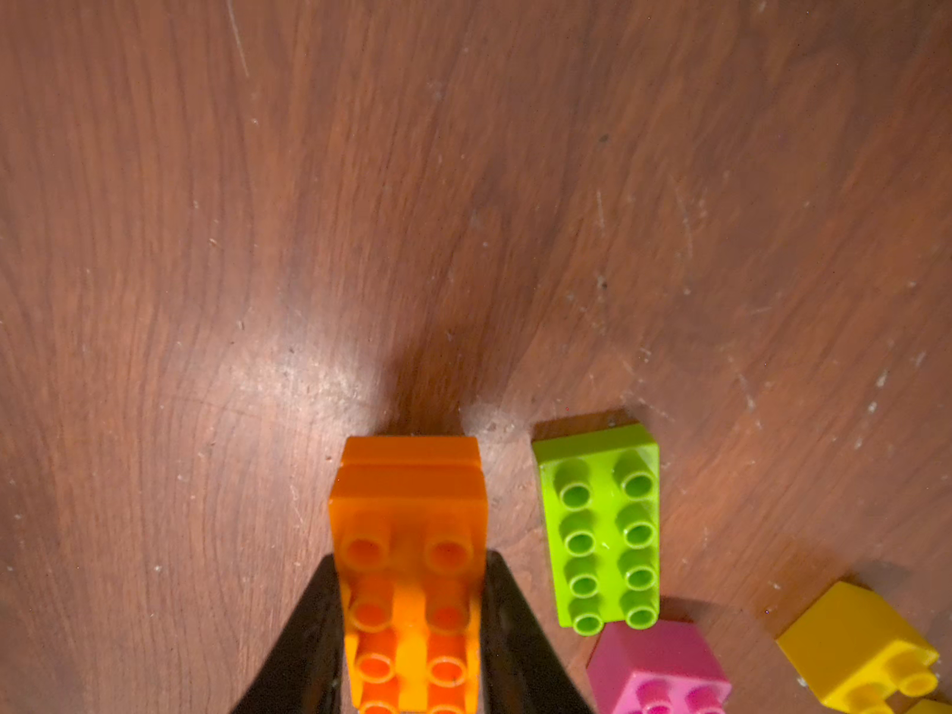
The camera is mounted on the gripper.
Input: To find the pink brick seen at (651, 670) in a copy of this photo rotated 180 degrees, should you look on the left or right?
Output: left
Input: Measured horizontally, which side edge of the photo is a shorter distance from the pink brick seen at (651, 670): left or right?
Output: right
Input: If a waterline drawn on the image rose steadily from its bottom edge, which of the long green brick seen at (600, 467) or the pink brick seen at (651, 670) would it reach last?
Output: the long green brick
